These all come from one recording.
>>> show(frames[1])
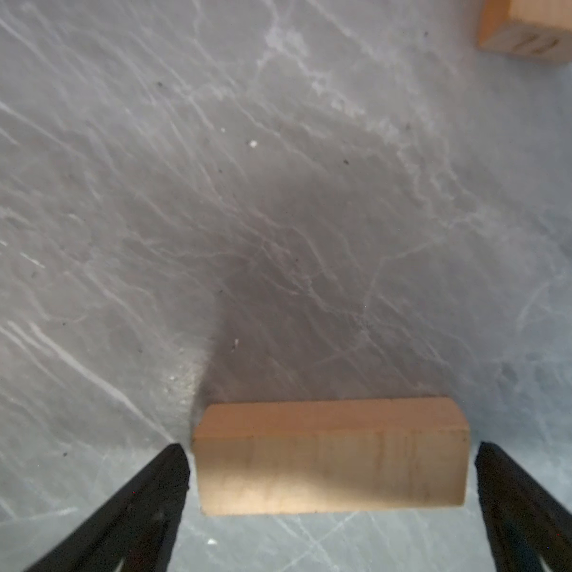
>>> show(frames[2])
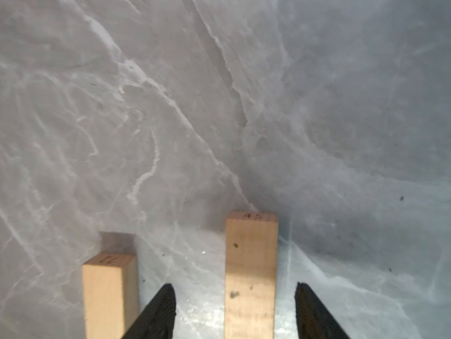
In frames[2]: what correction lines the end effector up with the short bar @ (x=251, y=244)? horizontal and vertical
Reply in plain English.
To line the gripper up with the short bar @ (x=251, y=244), it should move 0.9 centimetres to the right and 1.1 centimetres up.

